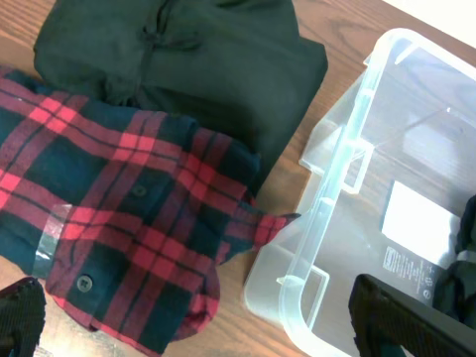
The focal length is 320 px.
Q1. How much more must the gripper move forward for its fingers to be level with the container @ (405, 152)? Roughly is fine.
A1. Measured along the approach axis, the fingertips are short of the container @ (405, 152) by 11 inches.

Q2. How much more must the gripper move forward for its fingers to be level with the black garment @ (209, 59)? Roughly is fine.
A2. Measured along the approach axis, the fingertips are short of the black garment @ (209, 59) by 11 inches.

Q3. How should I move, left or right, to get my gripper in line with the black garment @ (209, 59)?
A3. In the photo, the black garment @ (209, 59) is found to the right of the gripper.

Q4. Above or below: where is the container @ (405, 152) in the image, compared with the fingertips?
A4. In the image, the container @ (405, 152) is above the fingertips.

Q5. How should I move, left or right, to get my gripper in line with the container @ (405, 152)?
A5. From the hand's current position, the container @ (405, 152) is to the right.

